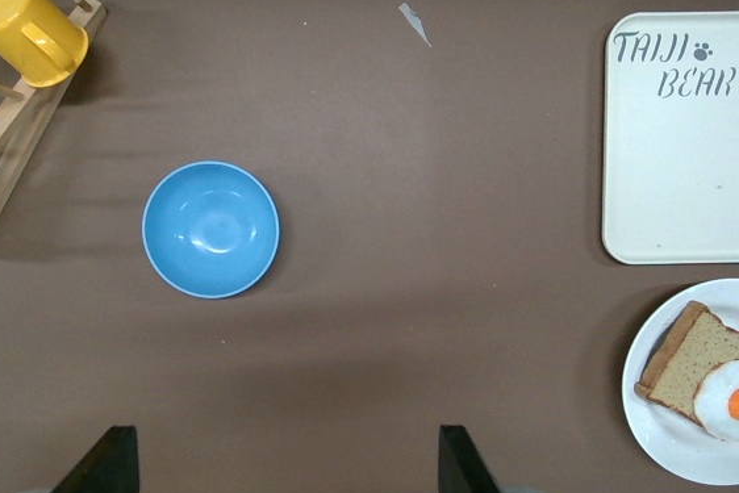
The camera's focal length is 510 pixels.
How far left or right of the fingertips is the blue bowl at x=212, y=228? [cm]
left: 10.6

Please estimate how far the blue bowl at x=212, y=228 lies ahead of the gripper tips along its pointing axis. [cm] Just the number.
37.7

